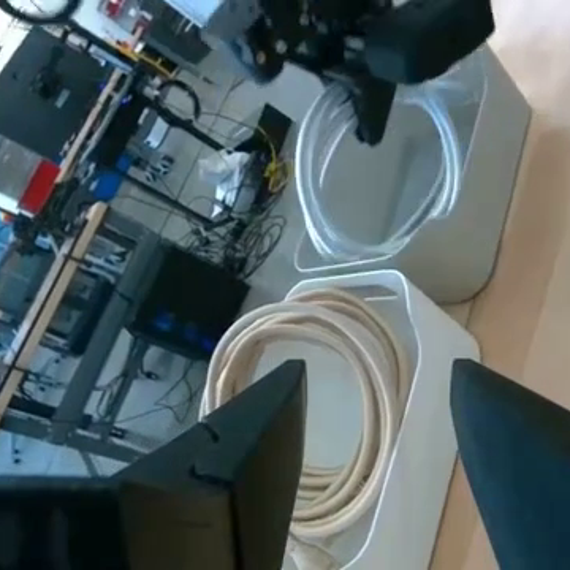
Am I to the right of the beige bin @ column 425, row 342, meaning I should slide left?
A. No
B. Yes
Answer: A.
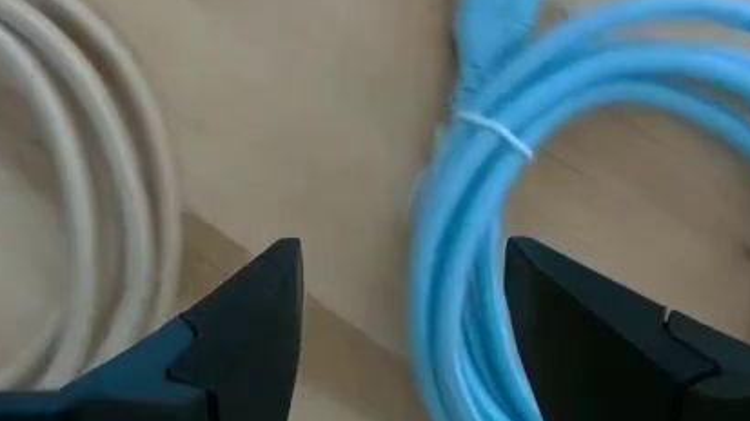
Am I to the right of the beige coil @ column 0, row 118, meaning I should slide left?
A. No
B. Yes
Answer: B.
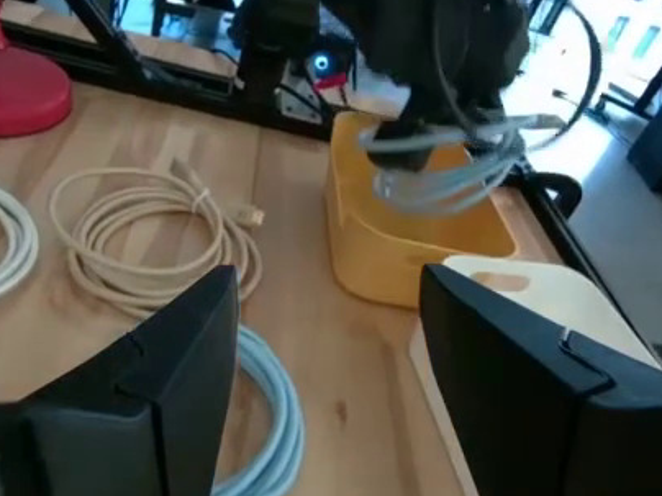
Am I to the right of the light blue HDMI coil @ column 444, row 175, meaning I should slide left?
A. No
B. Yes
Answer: A.
